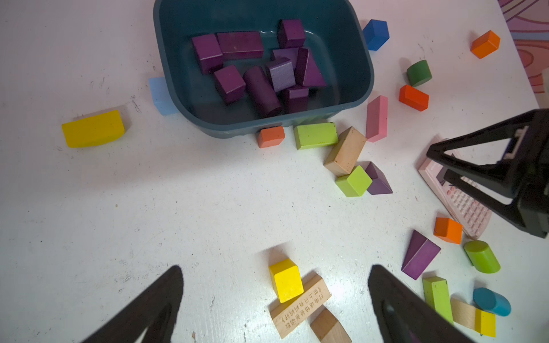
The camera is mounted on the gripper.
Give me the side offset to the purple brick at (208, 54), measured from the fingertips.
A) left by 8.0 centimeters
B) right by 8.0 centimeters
A
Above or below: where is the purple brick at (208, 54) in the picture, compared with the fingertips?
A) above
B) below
A
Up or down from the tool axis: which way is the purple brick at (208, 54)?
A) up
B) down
A
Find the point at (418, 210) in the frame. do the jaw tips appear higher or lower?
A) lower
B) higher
A
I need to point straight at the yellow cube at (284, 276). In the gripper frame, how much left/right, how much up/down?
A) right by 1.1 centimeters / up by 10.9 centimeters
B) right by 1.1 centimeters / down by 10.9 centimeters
B
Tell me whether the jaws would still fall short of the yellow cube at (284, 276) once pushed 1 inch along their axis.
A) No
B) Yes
B
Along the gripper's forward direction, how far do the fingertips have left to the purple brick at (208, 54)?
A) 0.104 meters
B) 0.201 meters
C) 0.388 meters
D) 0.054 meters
B
